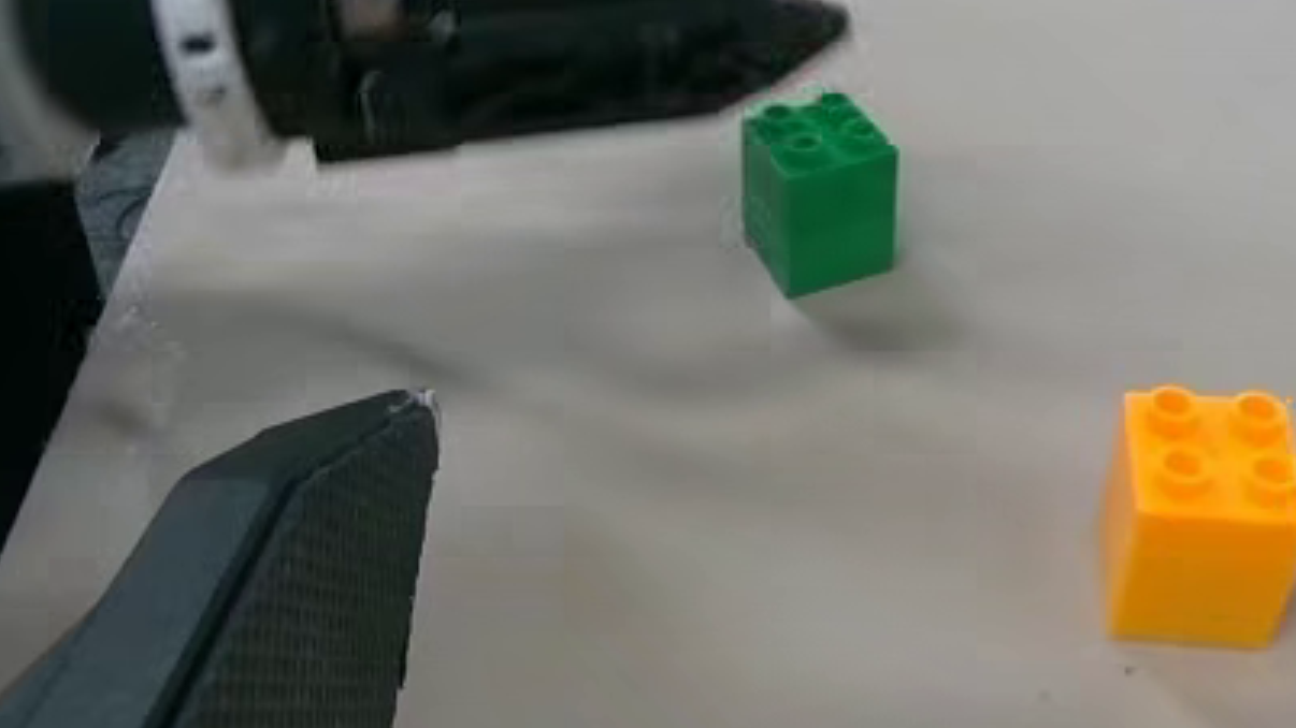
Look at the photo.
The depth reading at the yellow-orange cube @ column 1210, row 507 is 213 mm.
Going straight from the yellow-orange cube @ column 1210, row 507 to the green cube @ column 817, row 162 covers 122 mm.
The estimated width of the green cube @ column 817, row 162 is 37 mm.
